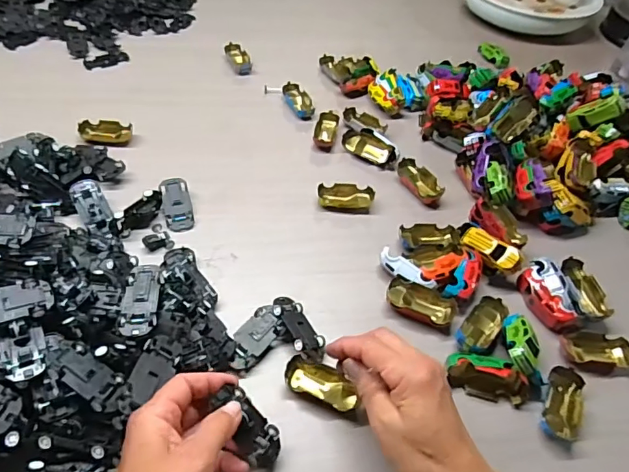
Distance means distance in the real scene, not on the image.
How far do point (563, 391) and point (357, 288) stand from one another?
20.2 centimetres

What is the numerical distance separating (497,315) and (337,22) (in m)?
0.61

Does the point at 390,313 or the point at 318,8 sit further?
the point at 318,8

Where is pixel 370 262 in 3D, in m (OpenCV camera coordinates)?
(0.058, 0.028, 0.510)

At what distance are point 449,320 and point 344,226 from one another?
0.501 feet

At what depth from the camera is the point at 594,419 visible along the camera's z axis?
0.45 m

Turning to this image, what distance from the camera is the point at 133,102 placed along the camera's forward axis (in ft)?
2.13

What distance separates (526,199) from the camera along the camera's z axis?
0.54 metres

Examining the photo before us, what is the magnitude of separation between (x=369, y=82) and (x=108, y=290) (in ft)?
1.55

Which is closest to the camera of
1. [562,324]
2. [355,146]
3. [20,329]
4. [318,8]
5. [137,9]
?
[20,329]

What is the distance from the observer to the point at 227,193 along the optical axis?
54.7 cm

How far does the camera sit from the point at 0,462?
1.121ft

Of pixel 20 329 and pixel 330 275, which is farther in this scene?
pixel 330 275

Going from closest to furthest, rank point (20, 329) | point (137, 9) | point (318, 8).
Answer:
1. point (20, 329)
2. point (137, 9)
3. point (318, 8)

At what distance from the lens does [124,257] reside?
0.45 m

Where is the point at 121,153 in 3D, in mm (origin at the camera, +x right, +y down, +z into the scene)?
(-233, -99, 565)

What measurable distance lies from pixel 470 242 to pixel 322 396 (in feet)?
0.74

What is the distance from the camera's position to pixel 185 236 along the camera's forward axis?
19.75 inches

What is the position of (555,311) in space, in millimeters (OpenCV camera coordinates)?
(228, 71, 471)

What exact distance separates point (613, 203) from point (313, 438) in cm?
45.5

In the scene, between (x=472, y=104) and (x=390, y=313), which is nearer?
(x=390, y=313)

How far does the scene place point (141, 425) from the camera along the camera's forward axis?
309 millimetres

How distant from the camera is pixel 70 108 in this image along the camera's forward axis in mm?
623
